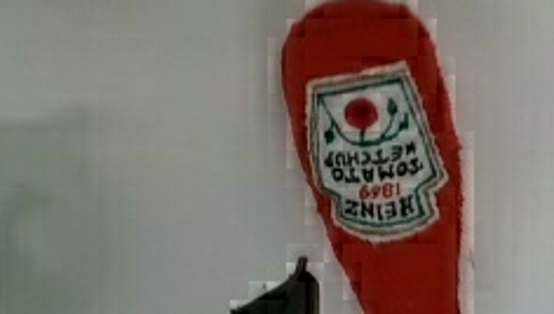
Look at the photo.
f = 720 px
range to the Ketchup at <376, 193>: 30.1 cm.
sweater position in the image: Not found.
